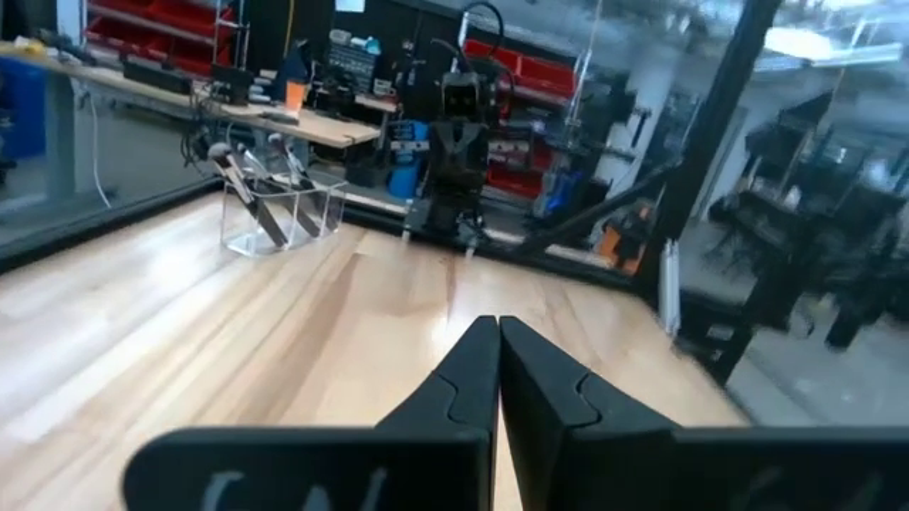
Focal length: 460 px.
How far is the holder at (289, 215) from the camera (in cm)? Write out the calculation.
True span ≈ 10.0 cm
Edges: (280, 174), (286, 249)
Span in the image = sqrt((286 - 280)^2 + (249 - 174)^2) = 75 px
Depth = focal length * true span / span in the image = 460 * 10.0 / 75 = 61.3 cm
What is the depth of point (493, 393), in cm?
6.9
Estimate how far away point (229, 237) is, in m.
0.555
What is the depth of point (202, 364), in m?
0.356
